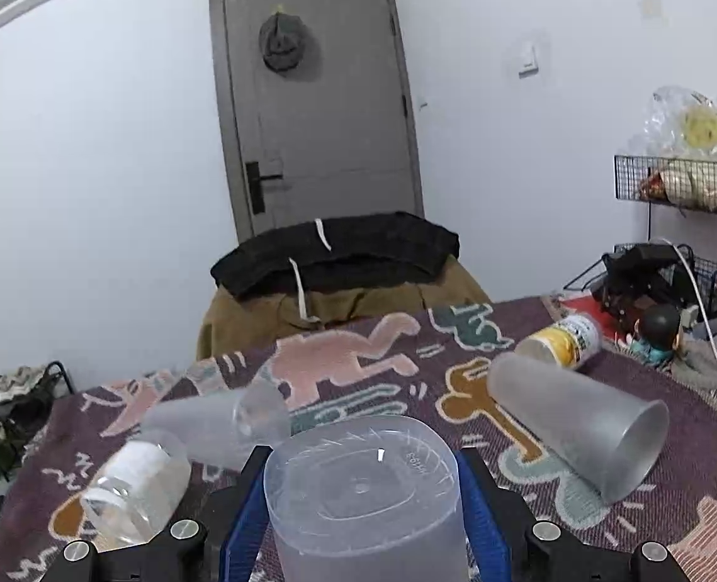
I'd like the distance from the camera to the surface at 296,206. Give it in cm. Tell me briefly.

About 172.2 centimetres.

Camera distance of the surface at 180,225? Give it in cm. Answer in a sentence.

I'd estimate 157.7 centimetres.

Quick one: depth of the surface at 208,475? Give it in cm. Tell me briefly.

Roughly 32.4 centimetres.

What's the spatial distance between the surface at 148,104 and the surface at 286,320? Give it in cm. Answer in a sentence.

That's roughly 137.7 centimetres.

